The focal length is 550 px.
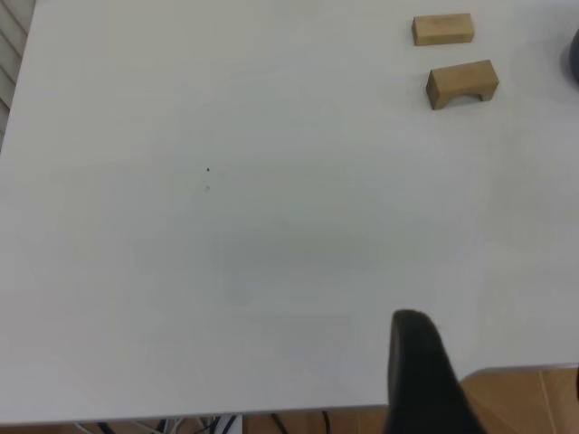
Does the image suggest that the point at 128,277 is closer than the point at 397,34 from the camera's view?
Yes

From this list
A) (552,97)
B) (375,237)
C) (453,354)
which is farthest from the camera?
(552,97)

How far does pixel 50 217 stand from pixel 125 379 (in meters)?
0.184

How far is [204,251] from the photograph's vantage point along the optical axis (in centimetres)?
52.2

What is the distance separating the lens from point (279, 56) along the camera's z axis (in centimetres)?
62.3

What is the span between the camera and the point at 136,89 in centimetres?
61.4

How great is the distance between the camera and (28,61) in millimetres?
640

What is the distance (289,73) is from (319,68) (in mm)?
33

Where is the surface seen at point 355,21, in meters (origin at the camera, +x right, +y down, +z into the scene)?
(0.069, -0.233, 0.640)

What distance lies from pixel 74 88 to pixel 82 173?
0.373 feet

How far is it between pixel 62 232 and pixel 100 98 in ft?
0.535

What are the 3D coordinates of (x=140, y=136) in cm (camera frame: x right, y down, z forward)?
(-16.3, -9.2, 58.5)

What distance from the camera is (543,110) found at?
1.871 feet

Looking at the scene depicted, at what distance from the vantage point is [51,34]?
65.7cm

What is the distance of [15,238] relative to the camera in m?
0.541

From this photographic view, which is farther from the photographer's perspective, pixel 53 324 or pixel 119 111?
pixel 119 111

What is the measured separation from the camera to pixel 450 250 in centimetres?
50.9

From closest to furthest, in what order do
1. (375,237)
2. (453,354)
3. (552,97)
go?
1. (453,354)
2. (375,237)
3. (552,97)

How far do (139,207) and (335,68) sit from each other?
0.259 m

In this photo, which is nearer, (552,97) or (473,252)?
(473,252)

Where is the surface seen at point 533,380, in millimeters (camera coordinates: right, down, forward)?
(550, 363, 1296)

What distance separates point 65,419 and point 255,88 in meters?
0.371

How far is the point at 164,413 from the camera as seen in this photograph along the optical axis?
46.1 cm
